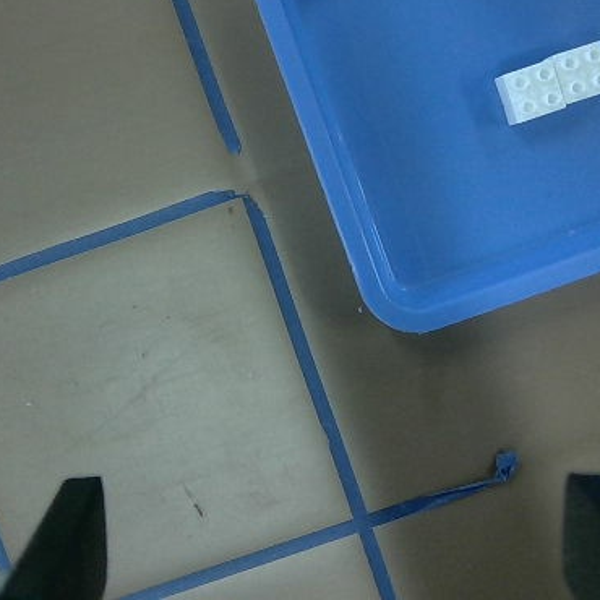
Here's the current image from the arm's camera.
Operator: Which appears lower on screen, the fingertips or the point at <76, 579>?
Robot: the point at <76, 579>
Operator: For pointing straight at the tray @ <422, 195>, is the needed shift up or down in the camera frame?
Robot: up
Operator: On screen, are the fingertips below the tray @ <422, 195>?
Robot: yes
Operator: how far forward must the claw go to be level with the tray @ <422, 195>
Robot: 342 millimeters
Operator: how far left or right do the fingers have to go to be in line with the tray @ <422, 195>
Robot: right 79 millimeters
